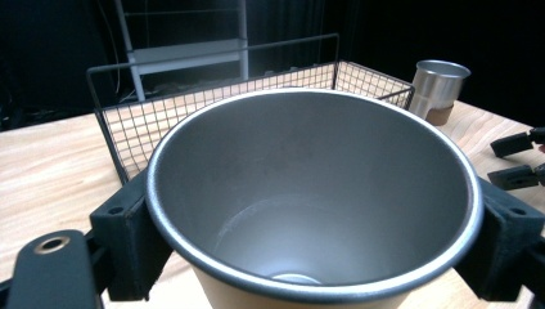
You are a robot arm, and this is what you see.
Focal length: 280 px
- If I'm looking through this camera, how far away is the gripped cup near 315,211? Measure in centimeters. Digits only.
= 13.1
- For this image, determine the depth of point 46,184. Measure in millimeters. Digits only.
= 311
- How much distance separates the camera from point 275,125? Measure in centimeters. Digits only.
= 11.0
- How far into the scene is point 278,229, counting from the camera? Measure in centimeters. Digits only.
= 13.5
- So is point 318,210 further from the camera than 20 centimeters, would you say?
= No
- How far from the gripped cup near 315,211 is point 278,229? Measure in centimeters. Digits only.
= 2.0
